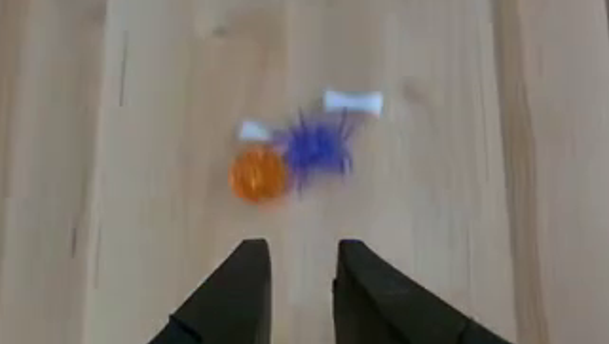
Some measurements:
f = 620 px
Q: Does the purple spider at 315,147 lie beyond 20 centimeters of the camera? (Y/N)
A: Y
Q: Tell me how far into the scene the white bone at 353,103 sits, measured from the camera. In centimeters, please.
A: Estimated at 26.1 centimeters.
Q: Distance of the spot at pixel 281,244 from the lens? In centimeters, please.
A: Its depth is about 25.5 centimeters.
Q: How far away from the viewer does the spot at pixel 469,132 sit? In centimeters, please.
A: Close to 25.3 centimeters.
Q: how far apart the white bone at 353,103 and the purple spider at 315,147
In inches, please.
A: My estimate is 1.0 inches.
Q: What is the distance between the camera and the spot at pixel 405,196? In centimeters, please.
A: Around 25.1 centimeters.
